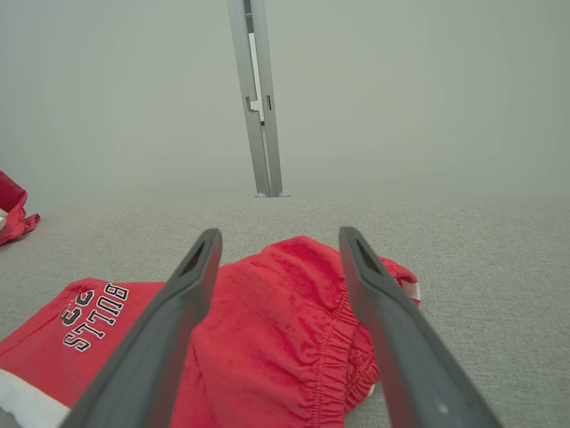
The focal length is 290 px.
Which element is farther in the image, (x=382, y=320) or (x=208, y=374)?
(x=208, y=374)

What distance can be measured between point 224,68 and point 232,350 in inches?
27.21

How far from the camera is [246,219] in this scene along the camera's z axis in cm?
43.2

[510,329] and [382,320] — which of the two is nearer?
[382,320]

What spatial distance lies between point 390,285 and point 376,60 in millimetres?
699

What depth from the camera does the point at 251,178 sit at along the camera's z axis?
83.5 centimetres

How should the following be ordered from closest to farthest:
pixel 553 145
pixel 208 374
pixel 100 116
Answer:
pixel 208 374 < pixel 553 145 < pixel 100 116

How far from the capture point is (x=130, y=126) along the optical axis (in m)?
0.810

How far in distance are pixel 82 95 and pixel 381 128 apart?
82.0 centimetres

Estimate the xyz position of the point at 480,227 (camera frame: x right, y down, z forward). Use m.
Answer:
(0.240, 0.017, 0.369)

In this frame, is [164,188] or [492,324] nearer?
[492,324]

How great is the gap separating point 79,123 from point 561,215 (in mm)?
1099

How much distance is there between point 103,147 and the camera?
0.851 m

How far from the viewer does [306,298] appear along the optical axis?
216mm

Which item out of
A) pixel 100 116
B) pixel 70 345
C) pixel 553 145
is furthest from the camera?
pixel 100 116

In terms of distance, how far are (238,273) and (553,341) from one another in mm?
244

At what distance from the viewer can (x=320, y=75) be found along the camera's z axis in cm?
68.5

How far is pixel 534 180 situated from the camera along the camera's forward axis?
728mm

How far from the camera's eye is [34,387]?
0.210 m

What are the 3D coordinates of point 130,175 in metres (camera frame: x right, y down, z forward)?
(-0.482, -0.119, 0.886)

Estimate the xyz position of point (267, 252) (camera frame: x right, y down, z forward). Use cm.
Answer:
(-1.4, 3.1, 23.5)

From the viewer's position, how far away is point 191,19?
66.5 centimetres

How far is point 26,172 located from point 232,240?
1005 millimetres
